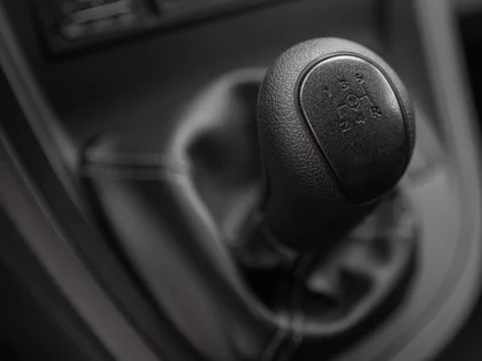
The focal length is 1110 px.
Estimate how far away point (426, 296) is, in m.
0.632
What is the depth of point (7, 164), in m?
0.526
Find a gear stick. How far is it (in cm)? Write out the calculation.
Location: (329, 140)
Edge pixels: (308, 251), (350, 41)
Apparent span = √((350 - 308)² + (251 - 41)²) = 214 px
Physical span ≈ 8.7 cm
Depth = focal length × physical span / apparent span = 1110 × 8.7 / 214 = 45.1 cm
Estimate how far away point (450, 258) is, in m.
0.650
